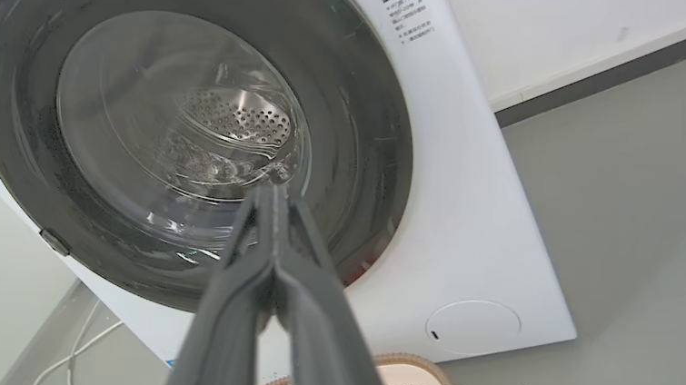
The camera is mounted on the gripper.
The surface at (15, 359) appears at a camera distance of 1.14 m.
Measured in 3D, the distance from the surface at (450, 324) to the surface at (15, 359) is 1.22 m.
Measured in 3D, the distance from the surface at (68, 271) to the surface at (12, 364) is 0.32 m.
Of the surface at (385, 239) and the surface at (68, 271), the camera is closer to the surface at (385, 239).
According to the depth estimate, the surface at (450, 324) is 0.62 m from the camera.
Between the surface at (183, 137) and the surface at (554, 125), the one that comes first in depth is the surface at (183, 137).
